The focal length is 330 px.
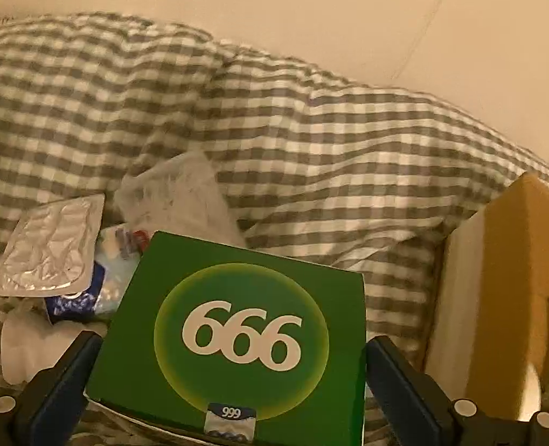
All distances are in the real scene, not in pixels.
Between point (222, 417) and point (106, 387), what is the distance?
0.116ft

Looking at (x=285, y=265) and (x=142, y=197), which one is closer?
(x=285, y=265)

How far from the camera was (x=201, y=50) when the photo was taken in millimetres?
236

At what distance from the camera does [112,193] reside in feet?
0.631

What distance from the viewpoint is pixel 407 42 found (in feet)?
0.874

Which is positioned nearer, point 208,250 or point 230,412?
point 230,412

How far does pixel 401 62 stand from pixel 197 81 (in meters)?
0.199

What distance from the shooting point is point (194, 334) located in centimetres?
9.8

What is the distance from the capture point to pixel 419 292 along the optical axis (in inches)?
8.39

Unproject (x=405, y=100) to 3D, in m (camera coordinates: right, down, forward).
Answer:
(0.117, -0.107, 0.262)

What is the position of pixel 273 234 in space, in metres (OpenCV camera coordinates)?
(-0.001, 0.007, 0.212)

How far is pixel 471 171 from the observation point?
24.6cm

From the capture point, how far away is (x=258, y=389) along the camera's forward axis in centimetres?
8.8

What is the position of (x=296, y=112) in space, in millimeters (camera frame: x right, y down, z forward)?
(17, -82, 238)

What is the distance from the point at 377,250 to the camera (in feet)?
0.702

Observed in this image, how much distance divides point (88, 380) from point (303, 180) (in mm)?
178

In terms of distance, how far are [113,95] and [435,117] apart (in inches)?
10.29

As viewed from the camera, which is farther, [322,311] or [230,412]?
[322,311]

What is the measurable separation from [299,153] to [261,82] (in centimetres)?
6.8

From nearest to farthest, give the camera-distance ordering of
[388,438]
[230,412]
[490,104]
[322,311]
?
[230,412], [322,311], [388,438], [490,104]

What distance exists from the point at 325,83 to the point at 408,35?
0.343ft

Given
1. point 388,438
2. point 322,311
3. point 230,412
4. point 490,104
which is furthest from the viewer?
point 490,104

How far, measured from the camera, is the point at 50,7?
205 millimetres
